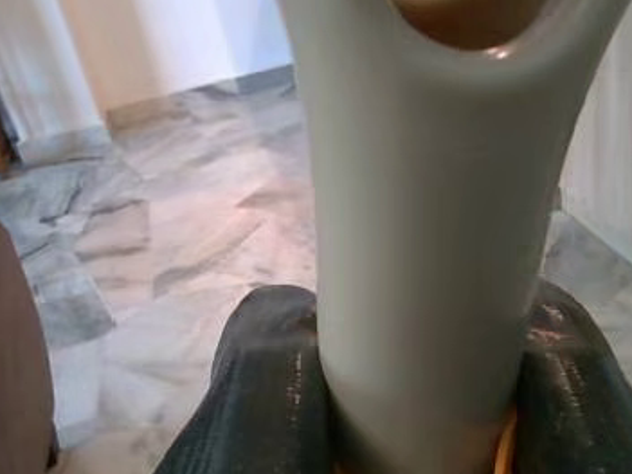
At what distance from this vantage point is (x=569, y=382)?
67 mm

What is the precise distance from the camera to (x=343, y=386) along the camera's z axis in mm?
69

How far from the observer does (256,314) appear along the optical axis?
0.080 metres

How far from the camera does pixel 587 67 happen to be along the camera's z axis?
0.061 meters

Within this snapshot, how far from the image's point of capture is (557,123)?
0.060 m

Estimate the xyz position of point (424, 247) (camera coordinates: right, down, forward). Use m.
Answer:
(0.009, 0.001, 0.059)

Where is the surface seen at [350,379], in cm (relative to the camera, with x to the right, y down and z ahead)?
(0.3, 1.3, 6.8)

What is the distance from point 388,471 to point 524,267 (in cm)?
2.4

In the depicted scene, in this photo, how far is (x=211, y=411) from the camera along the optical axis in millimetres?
67

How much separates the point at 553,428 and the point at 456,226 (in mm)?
21

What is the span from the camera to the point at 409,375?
6.5 cm

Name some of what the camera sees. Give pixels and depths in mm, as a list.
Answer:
- cream broom handle (416, 204): 58 mm

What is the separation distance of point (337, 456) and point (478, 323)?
2.2 centimetres

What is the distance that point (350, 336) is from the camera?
0.217 ft
